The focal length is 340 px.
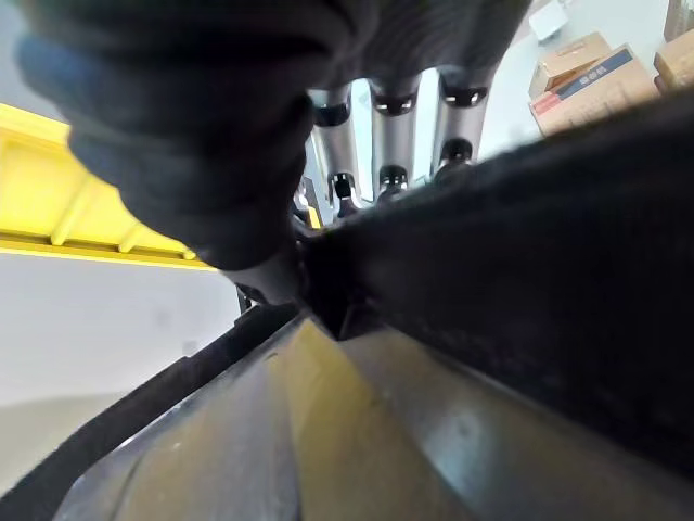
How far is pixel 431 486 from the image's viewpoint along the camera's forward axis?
0.275 ft

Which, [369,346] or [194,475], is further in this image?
[194,475]

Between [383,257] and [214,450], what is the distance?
0.410 ft

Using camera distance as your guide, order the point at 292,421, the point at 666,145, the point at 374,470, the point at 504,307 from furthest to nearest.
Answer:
the point at 292,421 → the point at 374,470 → the point at 504,307 → the point at 666,145

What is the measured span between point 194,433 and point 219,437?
2.4 centimetres

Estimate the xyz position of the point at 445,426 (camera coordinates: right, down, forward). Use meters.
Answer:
(0.027, 0.035, 0.082)

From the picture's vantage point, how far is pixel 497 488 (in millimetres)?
76

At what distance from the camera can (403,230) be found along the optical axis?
0.068 metres

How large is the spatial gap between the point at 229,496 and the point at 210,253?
0.294 ft

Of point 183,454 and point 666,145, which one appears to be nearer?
point 666,145

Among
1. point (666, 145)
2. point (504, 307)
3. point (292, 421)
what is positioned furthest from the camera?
point (292, 421)

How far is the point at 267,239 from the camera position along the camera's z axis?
0.276ft

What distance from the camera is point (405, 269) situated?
0.076m

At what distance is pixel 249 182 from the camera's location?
0.233ft

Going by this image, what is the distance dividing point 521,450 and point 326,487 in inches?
2.23

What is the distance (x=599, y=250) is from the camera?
0.154 feet

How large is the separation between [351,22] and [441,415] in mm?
87

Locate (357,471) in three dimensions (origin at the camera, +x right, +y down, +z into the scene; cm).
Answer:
(0.8, 5.5, 9.8)

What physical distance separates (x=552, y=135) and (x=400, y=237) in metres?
0.030

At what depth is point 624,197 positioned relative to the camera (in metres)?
0.048

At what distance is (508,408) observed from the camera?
7.4 centimetres

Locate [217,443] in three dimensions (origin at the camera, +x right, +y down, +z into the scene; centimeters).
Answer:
(-5.1, 7.4, 15.4)

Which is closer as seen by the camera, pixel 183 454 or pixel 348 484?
pixel 348 484
